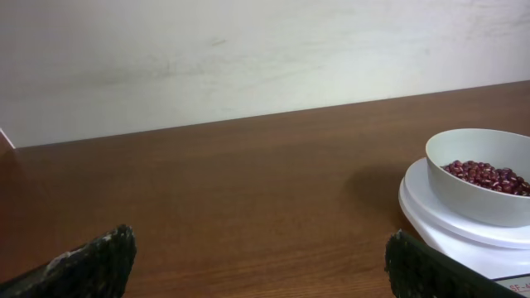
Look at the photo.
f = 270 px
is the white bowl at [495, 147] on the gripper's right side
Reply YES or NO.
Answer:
YES
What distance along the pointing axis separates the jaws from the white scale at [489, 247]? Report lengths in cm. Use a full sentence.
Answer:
The along-axis distance from the fingertips to the white scale works out to 10.8 cm.
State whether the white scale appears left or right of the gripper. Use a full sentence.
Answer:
With the gripper as reference, the white scale sits to the right.
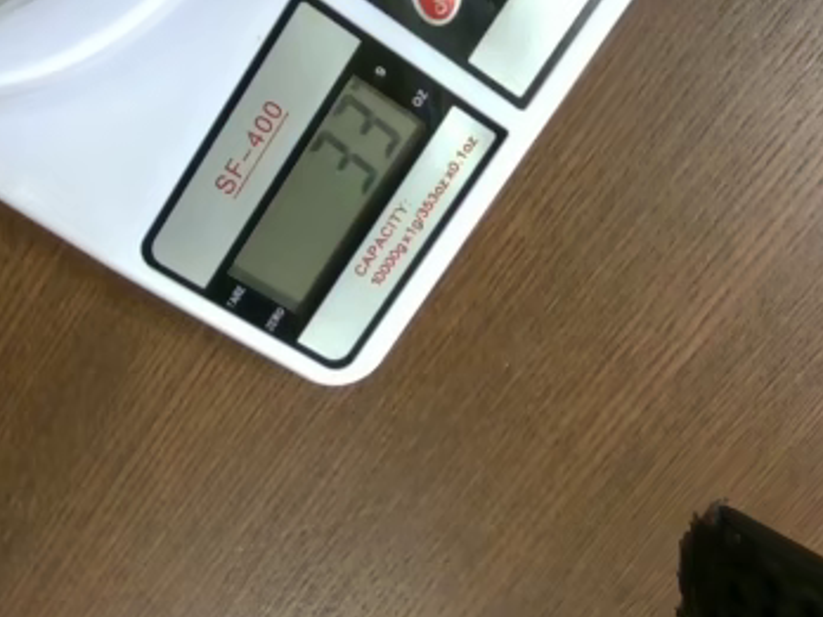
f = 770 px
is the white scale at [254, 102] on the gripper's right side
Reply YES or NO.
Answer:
NO
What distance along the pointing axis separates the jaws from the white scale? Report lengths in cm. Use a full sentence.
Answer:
The along-axis distance from the fingertips to the white scale works out to 9.4 cm.
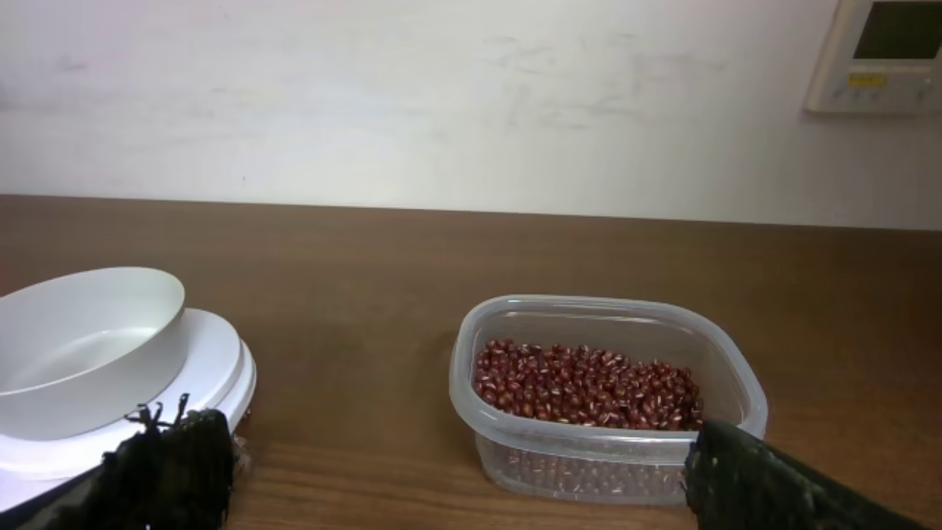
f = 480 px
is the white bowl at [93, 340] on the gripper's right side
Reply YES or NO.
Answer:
NO
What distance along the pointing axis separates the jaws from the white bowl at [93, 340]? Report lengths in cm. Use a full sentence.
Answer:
The along-axis distance from the fingertips to the white bowl at [93, 340] works out to 19.7 cm.
